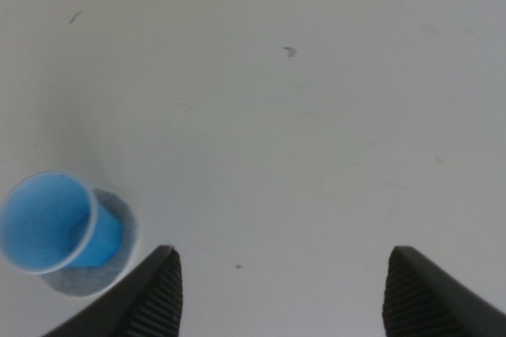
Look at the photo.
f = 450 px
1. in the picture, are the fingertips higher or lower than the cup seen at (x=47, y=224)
lower
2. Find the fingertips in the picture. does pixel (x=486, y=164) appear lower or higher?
higher
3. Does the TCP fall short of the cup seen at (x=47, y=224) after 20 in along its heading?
nope
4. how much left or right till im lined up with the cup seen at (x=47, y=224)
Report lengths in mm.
173 mm left
